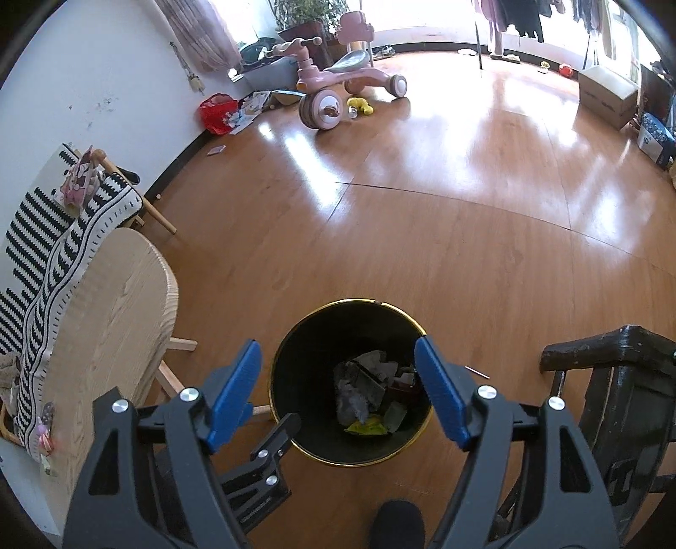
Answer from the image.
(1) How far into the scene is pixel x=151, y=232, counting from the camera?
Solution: 129.8 centimetres, roughly.
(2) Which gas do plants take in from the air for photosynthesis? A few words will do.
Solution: Carbon dioxide
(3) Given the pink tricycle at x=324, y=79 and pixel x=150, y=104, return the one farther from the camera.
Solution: The farther one is pixel x=150, y=104.
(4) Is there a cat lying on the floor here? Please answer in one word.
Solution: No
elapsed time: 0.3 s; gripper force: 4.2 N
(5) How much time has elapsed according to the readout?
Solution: The elapsed time is 0.3 s.
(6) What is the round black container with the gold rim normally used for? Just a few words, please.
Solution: Holding trash
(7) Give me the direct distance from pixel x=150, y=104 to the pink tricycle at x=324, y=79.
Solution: 139.7 centimetres or so.
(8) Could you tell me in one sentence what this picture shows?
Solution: A gripper with blue-padded fingers is held over a round dark bin with some trash in it, in a sunlit room with a wood-look floor, a light wooden table and a child's pink ride-on toy.
